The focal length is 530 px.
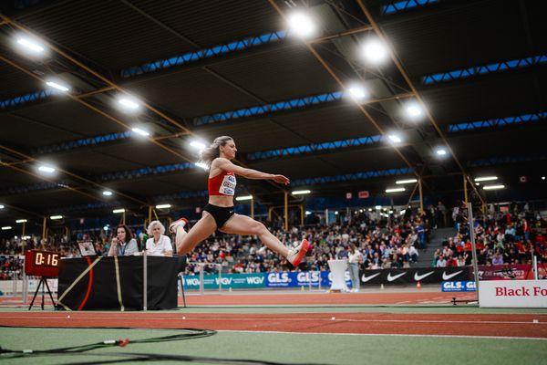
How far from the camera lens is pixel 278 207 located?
41031 millimetres

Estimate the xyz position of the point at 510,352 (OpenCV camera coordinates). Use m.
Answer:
(1.48, 1.06, 3.31)

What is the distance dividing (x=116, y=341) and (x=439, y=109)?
22.5 meters

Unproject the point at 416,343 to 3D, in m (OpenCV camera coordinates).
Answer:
(1.03, 1.16, 3.83)

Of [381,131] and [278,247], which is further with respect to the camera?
[381,131]

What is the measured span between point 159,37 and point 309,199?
25.0m

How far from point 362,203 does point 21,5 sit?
1120 inches

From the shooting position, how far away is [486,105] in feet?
78.1

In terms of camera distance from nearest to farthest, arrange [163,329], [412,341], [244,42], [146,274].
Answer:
[412,341], [163,329], [146,274], [244,42]

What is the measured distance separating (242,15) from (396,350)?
15.5 m

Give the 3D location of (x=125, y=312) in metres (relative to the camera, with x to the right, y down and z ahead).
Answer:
(-2.61, 2.29, 9.32)

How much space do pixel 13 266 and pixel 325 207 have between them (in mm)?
22598

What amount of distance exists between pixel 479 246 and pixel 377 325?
20.3 meters

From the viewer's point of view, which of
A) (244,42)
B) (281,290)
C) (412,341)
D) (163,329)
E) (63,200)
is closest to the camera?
(412,341)

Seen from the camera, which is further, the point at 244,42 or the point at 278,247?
the point at 244,42

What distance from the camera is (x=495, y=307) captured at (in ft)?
25.9

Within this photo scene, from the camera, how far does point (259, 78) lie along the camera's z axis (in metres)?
21.6

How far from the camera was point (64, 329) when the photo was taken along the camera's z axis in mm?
5742

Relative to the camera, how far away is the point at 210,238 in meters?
40.8

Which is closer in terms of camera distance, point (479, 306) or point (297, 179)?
point (479, 306)

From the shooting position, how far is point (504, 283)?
798 cm

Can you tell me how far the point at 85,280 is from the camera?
1024cm

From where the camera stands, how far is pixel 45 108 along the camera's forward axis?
966 inches
